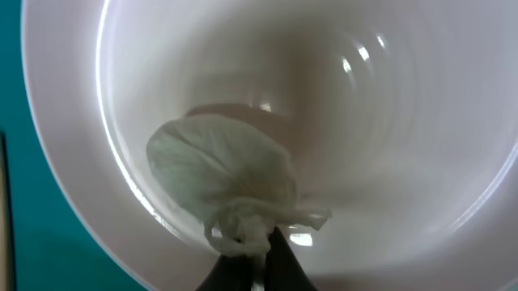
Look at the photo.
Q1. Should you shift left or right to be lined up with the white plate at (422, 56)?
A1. Easy: right.

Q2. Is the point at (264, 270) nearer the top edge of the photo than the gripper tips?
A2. No.

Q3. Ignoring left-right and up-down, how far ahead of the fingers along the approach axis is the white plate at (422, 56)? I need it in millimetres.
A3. The white plate at (422, 56) is 22 mm ahead.

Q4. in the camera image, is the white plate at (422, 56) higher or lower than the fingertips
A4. In the camera image, the white plate at (422, 56) appears higher than the fingertips.

